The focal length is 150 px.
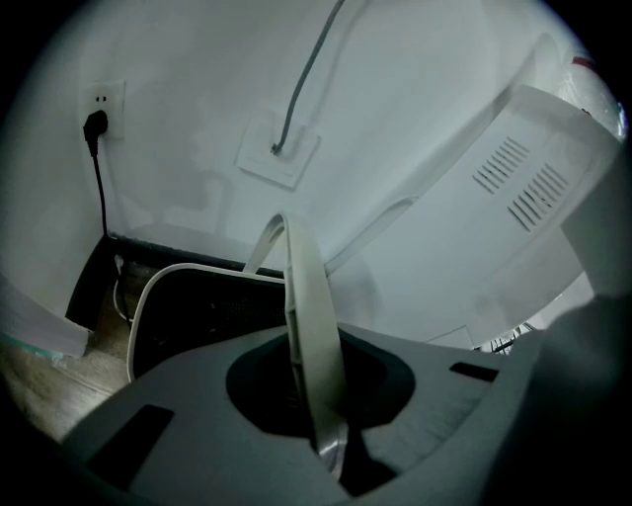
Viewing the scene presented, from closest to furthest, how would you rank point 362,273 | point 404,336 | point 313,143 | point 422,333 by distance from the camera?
1. point 313,143
2. point 422,333
3. point 404,336
4. point 362,273

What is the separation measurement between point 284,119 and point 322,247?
26.5 centimetres

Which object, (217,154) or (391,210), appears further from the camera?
(391,210)

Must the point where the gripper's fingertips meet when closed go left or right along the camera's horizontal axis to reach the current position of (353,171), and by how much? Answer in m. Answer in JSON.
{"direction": "right", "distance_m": 0.050}

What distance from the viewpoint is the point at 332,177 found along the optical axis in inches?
8.56

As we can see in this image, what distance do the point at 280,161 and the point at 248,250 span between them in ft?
0.67

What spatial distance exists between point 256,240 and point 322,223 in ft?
0.46

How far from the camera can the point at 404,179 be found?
0.772 feet

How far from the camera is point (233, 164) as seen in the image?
0.17m

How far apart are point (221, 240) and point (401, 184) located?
1.208ft

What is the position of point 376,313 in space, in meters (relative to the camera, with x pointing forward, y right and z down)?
(0.282, 0.125, 0.129)

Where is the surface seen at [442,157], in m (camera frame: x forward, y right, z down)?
(0.200, 0.237, -0.175)

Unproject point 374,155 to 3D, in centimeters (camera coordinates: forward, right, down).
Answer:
(19.6, 8.9, -14.6)

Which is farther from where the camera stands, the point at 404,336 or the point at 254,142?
the point at 404,336

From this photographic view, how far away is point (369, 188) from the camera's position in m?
0.24

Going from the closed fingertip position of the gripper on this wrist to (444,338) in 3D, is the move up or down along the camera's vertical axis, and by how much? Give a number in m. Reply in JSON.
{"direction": "down", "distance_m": 0.080}

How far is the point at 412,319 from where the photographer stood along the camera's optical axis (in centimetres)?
22.0

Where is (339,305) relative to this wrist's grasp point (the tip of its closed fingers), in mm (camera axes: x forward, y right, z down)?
(269, 53, 91)

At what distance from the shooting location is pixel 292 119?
0.14 m

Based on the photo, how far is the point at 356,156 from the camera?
195 millimetres

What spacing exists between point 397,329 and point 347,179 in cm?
28.0

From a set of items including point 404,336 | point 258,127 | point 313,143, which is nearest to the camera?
point 258,127

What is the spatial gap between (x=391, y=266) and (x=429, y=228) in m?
0.10

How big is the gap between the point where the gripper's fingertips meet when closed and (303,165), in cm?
19.7

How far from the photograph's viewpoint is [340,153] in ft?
0.62

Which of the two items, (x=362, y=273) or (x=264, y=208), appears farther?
(x=362, y=273)

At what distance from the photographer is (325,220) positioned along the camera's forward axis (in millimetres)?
289
